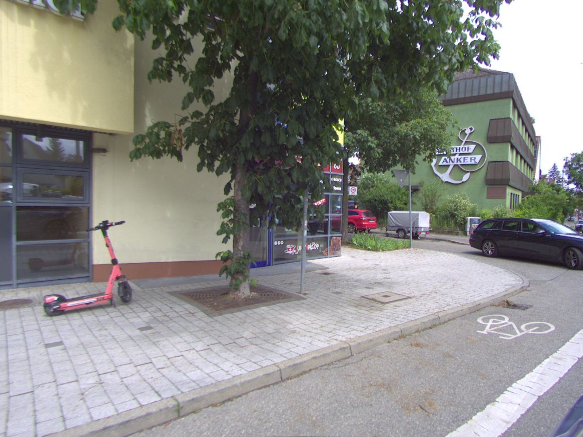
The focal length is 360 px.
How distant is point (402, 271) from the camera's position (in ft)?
31.1

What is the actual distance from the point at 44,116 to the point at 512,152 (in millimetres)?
27091

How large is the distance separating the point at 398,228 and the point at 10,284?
18.3 metres

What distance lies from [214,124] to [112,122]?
2.03 m

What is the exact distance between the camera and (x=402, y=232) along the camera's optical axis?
67.4ft

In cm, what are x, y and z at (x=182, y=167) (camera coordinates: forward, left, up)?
(800, 239, 107)

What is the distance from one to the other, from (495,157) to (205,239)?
23289 mm

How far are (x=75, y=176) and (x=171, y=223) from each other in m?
1.96

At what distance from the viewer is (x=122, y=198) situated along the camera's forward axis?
7.26 m

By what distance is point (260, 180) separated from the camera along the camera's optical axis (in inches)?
238

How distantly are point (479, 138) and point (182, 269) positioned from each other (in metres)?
24.1

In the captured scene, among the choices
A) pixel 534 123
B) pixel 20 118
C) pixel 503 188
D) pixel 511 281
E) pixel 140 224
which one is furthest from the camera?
pixel 534 123

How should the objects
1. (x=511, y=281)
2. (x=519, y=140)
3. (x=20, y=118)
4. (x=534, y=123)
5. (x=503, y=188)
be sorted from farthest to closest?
(x=534, y=123)
(x=519, y=140)
(x=503, y=188)
(x=511, y=281)
(x=20, y=118)

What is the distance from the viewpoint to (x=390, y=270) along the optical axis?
9.73 m

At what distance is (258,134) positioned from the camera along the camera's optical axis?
563cm

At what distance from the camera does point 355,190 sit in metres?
25.8

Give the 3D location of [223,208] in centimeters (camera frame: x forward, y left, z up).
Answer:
(636, 118, 17)

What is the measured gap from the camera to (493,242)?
13.3 meters

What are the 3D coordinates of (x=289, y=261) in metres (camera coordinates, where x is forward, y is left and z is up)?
(10.37, 0.04, -1.18)

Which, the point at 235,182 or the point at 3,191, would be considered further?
the point at 3,191

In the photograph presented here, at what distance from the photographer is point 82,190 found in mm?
6913

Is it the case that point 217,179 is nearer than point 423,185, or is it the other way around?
point 217,179
